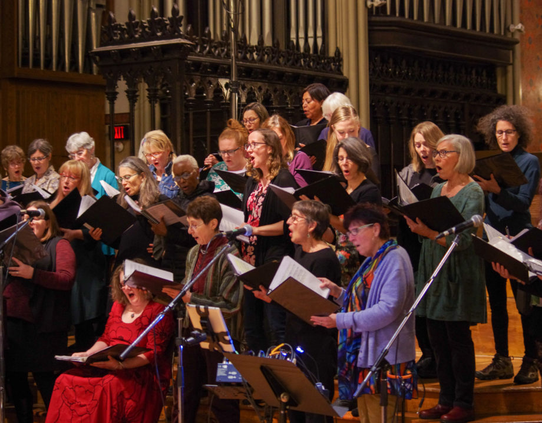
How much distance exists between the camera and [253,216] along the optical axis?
29.2ft

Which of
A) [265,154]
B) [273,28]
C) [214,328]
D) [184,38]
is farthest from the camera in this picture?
[273,28]

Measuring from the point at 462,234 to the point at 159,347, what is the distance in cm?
189

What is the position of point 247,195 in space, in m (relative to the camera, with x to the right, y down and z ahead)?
(-0.13, -0.09, 9.13)

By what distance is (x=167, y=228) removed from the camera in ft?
31.0

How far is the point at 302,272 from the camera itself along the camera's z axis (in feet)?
22.7

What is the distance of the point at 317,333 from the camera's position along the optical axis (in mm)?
7640

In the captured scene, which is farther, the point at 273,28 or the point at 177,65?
the point at 273,28

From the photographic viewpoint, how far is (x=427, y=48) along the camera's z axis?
1659 cm

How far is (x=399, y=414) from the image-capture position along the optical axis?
8186 mm

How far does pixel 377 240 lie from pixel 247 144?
115 inches

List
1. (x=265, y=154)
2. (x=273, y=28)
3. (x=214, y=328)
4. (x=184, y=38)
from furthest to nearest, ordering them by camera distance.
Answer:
(x=273, y=28) → (x=184, y=38) → (x=265, y=154) → (x=214, y=328)

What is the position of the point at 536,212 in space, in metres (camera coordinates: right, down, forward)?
(2.13, 0.01, 13.41)

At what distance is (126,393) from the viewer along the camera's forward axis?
8863 millimetres

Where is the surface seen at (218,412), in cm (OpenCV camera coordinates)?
(-27, 102, 852)

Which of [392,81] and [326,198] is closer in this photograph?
[326,198]

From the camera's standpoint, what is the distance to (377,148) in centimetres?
1626

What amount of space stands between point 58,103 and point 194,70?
9.90ft

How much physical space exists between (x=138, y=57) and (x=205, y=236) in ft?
15.1

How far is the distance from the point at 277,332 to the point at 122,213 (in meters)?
1.47

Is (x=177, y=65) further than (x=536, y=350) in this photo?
Yes

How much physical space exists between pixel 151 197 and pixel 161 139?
103 centimetres

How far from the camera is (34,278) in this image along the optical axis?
948 cm
